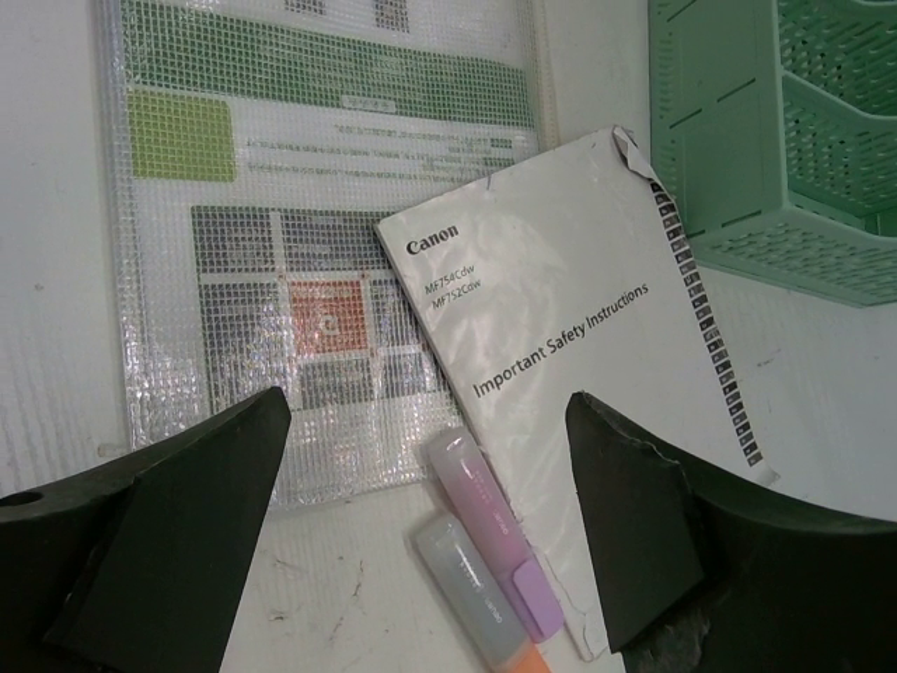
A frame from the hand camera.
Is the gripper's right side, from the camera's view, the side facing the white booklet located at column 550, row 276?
Yes.

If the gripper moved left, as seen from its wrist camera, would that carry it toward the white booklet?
No.

